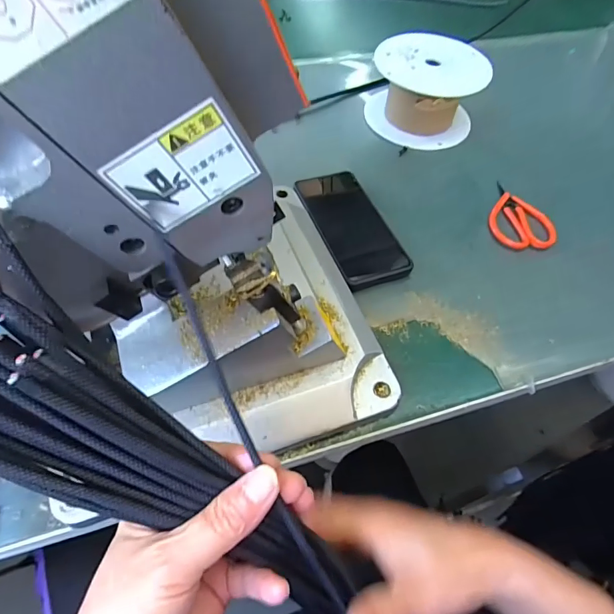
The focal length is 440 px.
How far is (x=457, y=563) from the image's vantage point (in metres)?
0.249

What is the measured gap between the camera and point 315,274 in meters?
0.412

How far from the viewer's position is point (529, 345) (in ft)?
1.362

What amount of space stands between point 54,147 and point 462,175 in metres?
0.523

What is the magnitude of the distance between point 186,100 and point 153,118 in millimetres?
13

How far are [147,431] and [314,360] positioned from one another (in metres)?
0.197

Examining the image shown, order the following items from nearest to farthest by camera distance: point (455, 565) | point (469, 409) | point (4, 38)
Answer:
point (4, 38) → point (455, 565) → point (469, 409)

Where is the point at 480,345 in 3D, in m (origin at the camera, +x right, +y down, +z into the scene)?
(0.165, 0.036, 0.415)

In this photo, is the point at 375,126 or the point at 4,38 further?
the point at 375,126

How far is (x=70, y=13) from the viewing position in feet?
0.389

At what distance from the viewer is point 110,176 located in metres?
0.161

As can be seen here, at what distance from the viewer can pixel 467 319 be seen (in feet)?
1.414

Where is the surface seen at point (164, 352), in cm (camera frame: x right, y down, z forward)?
(-9.9, 3.2, 30.3)

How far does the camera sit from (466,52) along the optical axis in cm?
58.5

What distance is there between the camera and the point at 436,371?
395 millimetres

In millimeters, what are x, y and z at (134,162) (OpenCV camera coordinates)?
(-64, -53, 160)

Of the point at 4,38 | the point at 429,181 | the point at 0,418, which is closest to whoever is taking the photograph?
the point at 4,38

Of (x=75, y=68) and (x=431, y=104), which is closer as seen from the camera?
(x=75, y=68)

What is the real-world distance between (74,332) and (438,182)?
494 millimetres

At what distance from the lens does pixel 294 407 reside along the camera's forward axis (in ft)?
1.118

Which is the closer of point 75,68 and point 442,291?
point 75,68

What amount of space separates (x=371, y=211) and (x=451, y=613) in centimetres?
37.4

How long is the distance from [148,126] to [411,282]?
1.144 ft
